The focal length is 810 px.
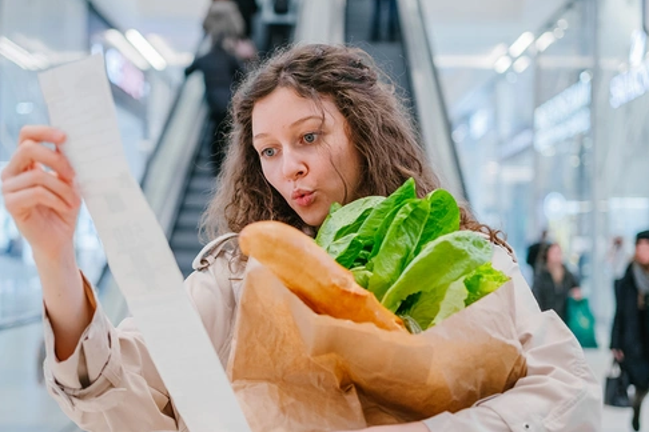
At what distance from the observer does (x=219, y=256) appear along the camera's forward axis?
1263 millimetres

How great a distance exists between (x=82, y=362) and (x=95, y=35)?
15.0 m

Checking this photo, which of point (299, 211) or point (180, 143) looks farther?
point (180, 143)

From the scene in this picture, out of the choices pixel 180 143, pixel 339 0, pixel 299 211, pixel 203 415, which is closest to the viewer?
pixel 203 415

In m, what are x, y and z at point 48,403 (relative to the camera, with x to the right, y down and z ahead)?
(-1.90, 1.30, 5.46)

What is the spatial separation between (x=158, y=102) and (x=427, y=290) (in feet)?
68.4

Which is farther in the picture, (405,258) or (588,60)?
(588,60)

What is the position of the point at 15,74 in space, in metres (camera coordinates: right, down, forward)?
(-4.27, -1.97, 10.94)

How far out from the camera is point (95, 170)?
0.86 m

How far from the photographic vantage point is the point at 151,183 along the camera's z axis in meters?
7.38

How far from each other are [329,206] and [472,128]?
2310 cm

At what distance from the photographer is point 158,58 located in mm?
19768

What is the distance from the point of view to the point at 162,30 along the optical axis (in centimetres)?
1674

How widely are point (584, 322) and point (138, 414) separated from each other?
24.0 feet

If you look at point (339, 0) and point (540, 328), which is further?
point (339, 0)

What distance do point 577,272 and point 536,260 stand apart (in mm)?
5318

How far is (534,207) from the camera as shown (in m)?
16.6

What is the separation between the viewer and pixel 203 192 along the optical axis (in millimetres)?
7760

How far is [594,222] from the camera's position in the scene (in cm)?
1262

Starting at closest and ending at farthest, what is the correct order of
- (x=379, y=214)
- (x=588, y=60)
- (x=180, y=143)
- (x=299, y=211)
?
(x=379, y=214) → (x=299, y=211) → (x=180, y=143) → (x=588, y=60)

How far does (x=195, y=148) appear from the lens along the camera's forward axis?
324 inches

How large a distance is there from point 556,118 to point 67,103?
49.0 feet

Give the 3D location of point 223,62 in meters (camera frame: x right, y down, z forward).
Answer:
(-0.93, -1.42, 7.39)
